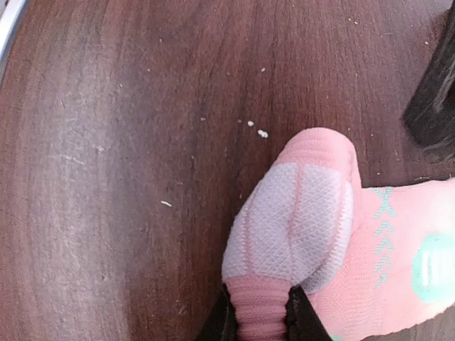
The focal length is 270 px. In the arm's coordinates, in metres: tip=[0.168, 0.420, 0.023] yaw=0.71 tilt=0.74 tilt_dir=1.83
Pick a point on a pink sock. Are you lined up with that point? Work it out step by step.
Pink sock: at (289, 237)
Spot straight below the gripper: (249, 284)
Offset right in the picture ≈ 0.001 m
Offset up in the picture ≈ 0.023 m
Picture right, in the arm's axes = (cos(yaw), sin(yaw)) = (cos(0.71), sin(0.71)) = (0.758, 0.652)
Picture up, in the arm's axes = (-sin(yaw), cos(yaw)) = (-0.652, 0.758)
Move = offset right × picture right + offset up × picture up = 0.001 × (0.758, 0.652) + 0.023 × (-0.652, 0.758) = (-0.014, 0.018) m
New position = tip + move = (0.168, 0.420) + (-0.014, 0.018) = (0.154, 0.438) m
Distance to move = √((-0.014)² + 0.018²) = 0.023 m
Lined up (within 0.02 m)? 0.023 ≥ 0.02, so no
